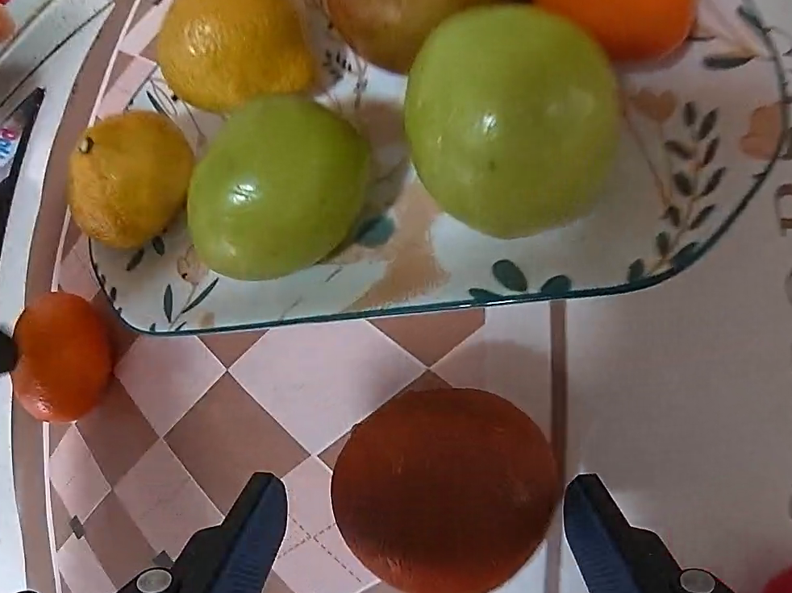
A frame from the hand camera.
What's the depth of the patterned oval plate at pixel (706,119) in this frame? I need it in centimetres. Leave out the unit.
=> 11.7
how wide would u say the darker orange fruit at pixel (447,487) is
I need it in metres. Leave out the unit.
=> 0.050
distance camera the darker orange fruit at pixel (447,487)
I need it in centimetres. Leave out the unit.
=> 9.8
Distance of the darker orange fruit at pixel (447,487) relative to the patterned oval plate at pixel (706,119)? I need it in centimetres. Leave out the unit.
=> 12.4
